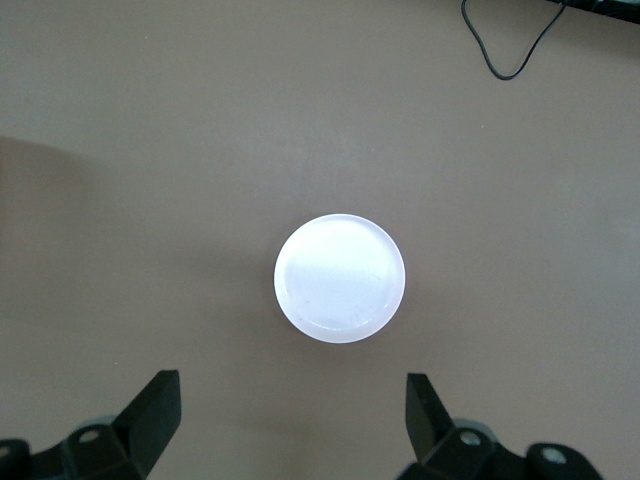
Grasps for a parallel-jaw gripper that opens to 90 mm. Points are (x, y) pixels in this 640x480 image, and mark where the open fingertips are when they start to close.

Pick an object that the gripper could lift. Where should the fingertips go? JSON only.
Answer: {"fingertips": [[378, 278], [414, 273]]}

